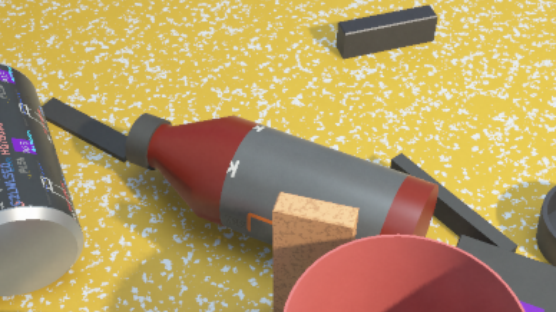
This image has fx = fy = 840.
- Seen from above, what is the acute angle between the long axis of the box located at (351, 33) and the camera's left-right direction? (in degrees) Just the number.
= 17
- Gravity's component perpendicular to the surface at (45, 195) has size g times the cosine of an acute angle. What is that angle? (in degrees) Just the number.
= 40
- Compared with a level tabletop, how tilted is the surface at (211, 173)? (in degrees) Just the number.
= 47
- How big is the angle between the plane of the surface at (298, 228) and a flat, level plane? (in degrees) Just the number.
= 90
